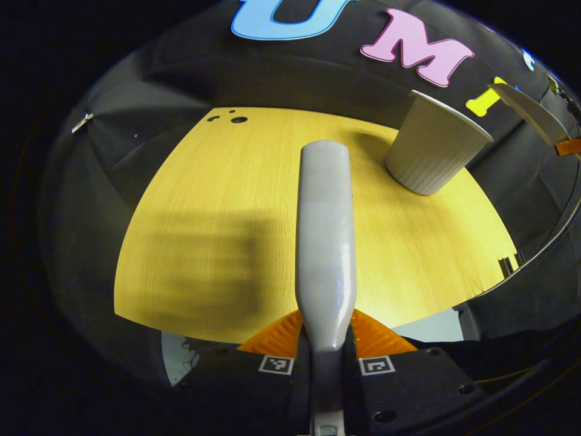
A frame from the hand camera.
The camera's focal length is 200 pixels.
**Question:** Is the point at (183, 237) located more distant from the camera compared to the desk near (213, 200)?
**Answer:** Nope.

**Question:** what is distance of the bin near (434, 151) to the camera
No need to be exact.
**Answer:** 29 centimeters.

**Question:** Give the depth of the broom near (325, 231) relative to the camera. No need to be exact.
**Answer:** 11 centimeters.

**Question:** how far apart the point at (458, 177) and the bin near (434, 151)
No need to be exact.
**Answer:** 38 centimeters.

